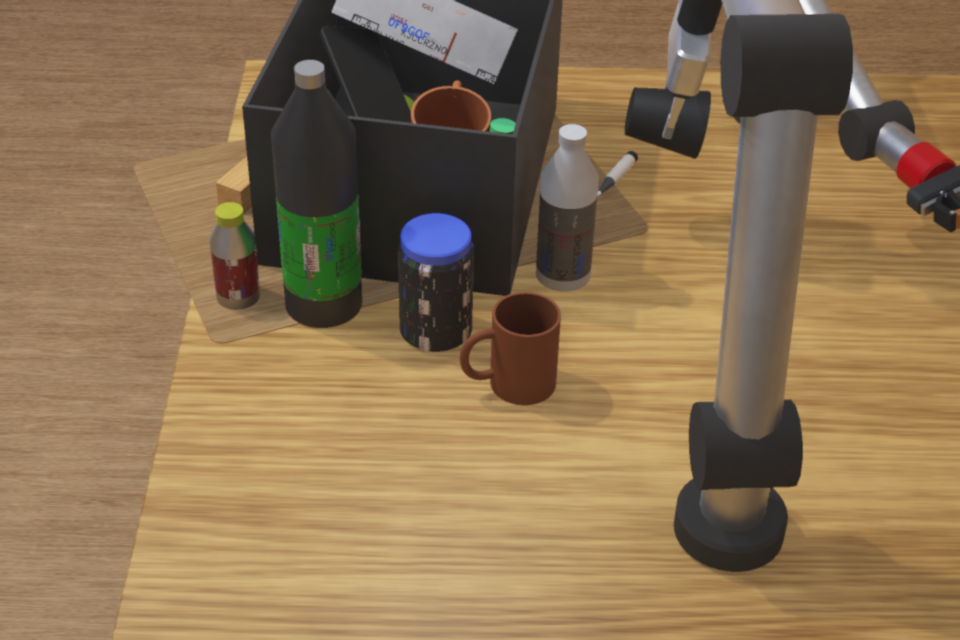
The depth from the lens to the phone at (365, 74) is 1.80 m.
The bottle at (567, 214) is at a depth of 1.72 m.
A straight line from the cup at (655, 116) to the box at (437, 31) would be 0.28 m long.
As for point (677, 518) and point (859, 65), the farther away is point (859, 65).
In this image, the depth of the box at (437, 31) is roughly 1.82 m.
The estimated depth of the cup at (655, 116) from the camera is 1.76 m.
